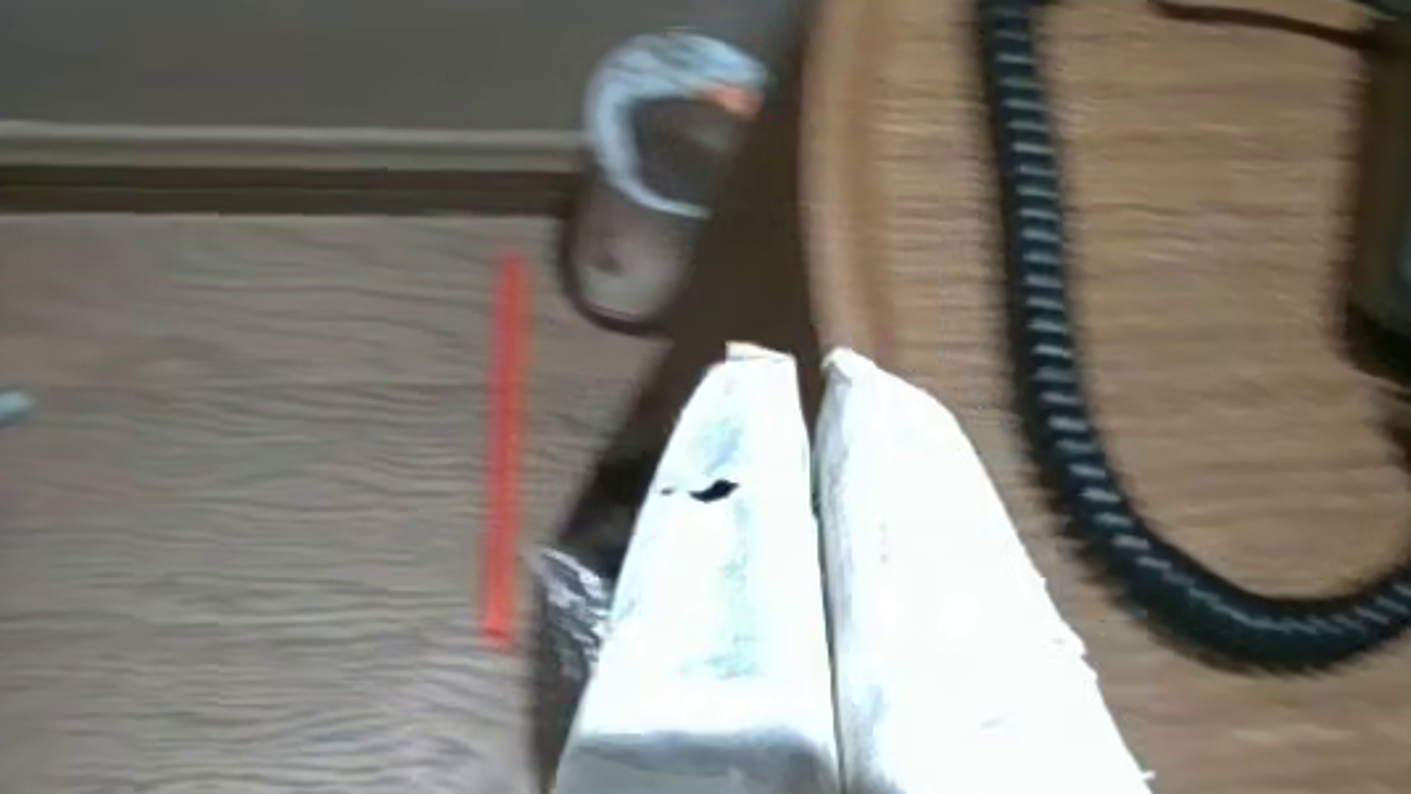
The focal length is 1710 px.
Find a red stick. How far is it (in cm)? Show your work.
Pixel: (505, 309)
Edges: (497, 644), (510, 254)
Apparent span = sqrt((510 - 497)**2 + (644 - 254)**2) = 390 px
Real span ~ 23.6 cm
Depth = focal length * real span / apparent span = 1710 * 23.6 / 390 = 103.5 cm
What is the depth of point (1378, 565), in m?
0.370
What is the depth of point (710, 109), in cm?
86.2
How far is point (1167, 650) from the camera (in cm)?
35.6
